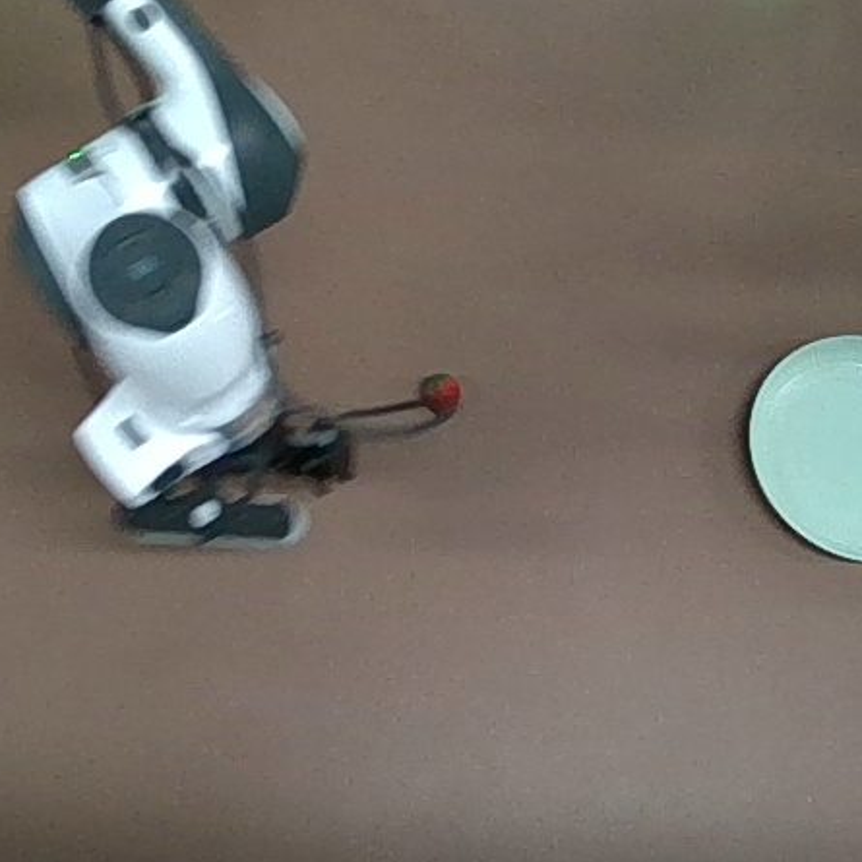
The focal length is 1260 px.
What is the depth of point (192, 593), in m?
1.050
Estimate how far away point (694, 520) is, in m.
1.069
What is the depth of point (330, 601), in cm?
104.4
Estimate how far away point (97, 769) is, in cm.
100.4
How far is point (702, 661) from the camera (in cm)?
103.1
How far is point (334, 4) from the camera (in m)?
1.220
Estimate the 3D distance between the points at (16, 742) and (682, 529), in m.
0.575
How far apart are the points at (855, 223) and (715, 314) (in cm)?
16.3
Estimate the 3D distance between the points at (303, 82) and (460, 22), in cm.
16.4
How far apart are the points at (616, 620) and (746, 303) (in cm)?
31.3
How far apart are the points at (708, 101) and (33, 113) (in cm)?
63.9
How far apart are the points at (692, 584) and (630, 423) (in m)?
0.147
